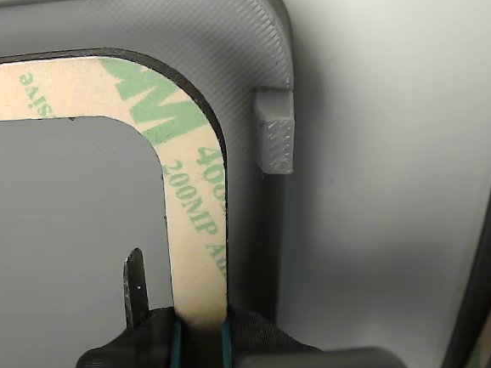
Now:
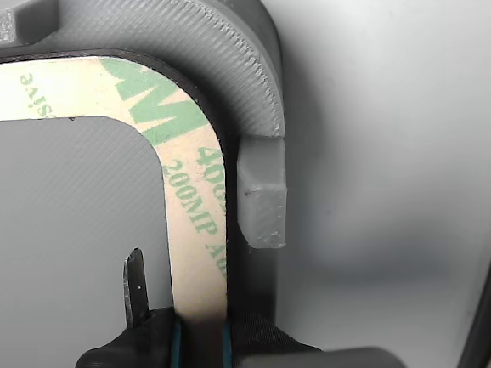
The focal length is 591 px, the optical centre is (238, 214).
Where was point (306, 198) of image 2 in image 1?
[310, 167]
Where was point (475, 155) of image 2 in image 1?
[463, 132]
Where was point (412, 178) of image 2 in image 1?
[406, 152]
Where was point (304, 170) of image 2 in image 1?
[309, 141]
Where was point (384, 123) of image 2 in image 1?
[381, 100]
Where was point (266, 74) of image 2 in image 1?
[279, 35]
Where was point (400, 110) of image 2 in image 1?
[395, 88]
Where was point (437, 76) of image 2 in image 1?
[428, 59]
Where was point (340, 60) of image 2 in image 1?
[342, 42]
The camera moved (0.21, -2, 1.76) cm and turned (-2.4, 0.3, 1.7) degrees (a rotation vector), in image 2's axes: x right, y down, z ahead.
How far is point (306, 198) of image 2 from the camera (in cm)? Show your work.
Match in image 1: (310, 167)
Lens distortion: small
With the camera's turn undone = (310, 167) rotated by (2.4, -0.3, -1.7) degrees = (305, 140)
Disparity in y = 140 − 198 = -58 px
Pixels from centre = 140 − 214 = -74 px
Depth = (focal length × move down − pixels from centre × move ahead) ÷ disparity = (591 × (-2) − (-74) × 1.76) ÷ (-58) = (-1182 − (-130.24)) ÷ (-58) = -1051.76 ÷ (-58) = 18.1 cm
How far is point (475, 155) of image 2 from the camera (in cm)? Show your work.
Match in image 1: (463, 132)
Lens distortion: too large to triangulate
Depth by eye ≈ 16.8 cm
